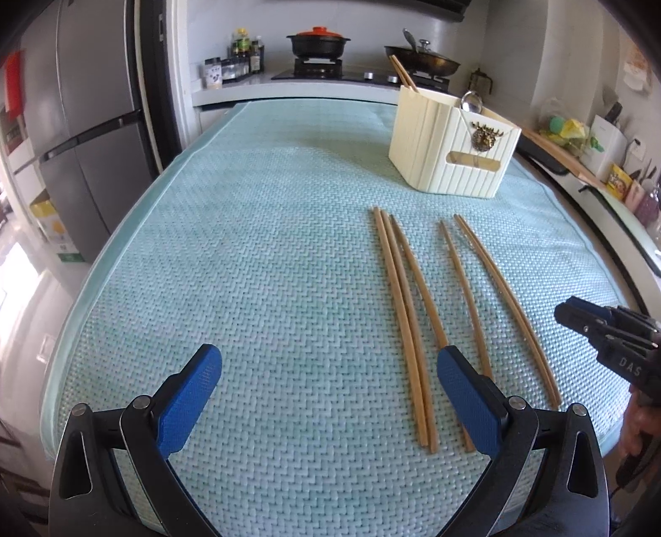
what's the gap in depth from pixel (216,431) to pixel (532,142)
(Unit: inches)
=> 15.2
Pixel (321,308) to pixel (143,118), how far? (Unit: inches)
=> 35.0
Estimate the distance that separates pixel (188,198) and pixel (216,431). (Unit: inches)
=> 10.8
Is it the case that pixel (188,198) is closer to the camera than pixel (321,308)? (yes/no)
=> no
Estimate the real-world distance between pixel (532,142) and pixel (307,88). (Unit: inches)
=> 26.9
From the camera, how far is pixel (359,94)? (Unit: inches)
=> 25.7
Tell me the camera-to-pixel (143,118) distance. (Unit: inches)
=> 22.7
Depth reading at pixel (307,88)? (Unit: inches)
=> 25.1
